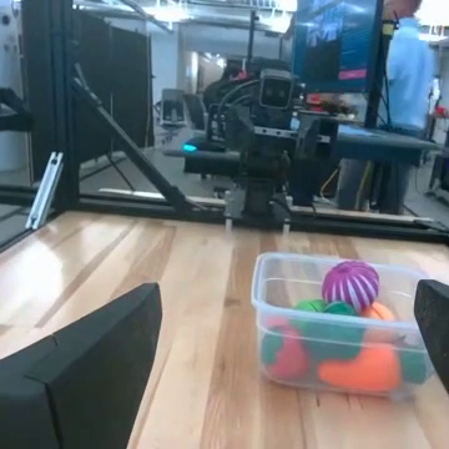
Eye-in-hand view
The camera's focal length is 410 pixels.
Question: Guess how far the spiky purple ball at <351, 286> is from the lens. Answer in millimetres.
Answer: roughly 371mm

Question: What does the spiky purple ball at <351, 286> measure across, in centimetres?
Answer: roughly 5.0cm

